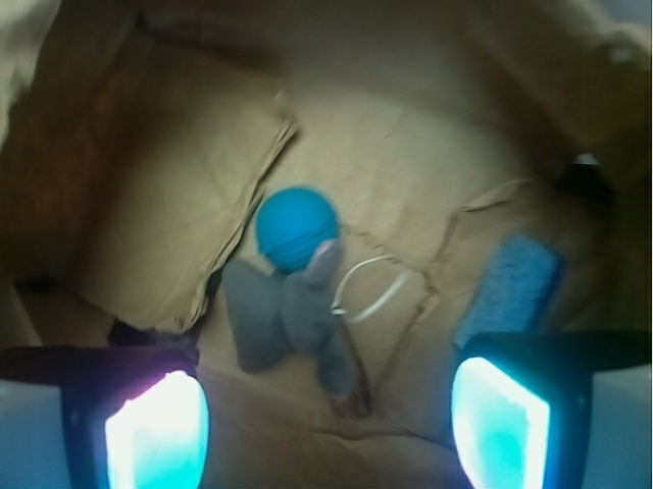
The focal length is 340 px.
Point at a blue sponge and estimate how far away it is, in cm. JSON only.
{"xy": [510, 289], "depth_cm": 15.8}
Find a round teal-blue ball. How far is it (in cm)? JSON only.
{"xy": [296, 227], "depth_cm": 14.9}
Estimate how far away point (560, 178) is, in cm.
17.0
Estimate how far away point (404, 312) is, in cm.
18.2
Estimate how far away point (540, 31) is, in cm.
11.0
